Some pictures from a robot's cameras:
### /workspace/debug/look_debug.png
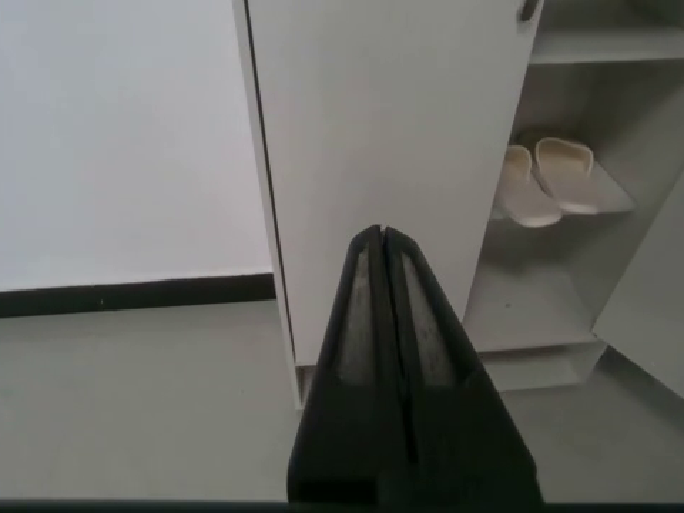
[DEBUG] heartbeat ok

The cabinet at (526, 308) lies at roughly 77.8 centimeters from the camera.
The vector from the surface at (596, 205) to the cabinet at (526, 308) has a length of 22.8 centimeters.
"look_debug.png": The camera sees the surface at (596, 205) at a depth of 61.3 centimeters.
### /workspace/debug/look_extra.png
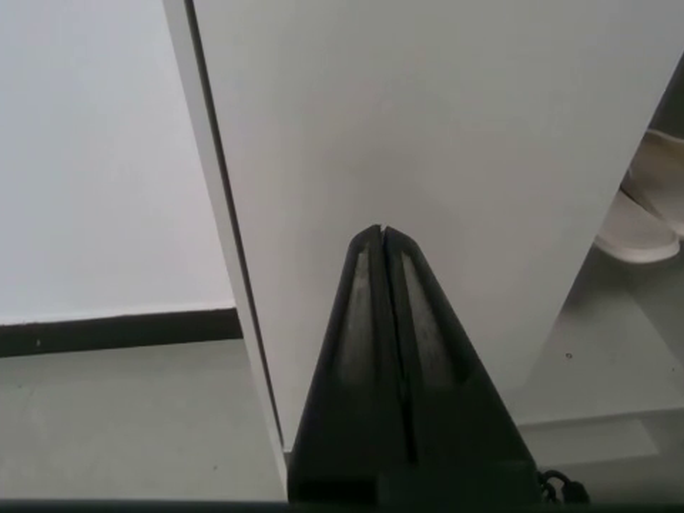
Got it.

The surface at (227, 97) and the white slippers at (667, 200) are 40.6 centimeters apart.
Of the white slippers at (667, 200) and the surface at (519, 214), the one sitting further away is the white slippers at (667, 200).
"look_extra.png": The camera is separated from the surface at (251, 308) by 29.4 centimeters.
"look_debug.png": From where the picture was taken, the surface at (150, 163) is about 74.3 centimeters away.
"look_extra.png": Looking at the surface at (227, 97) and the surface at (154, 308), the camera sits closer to the surface at (227, 97).
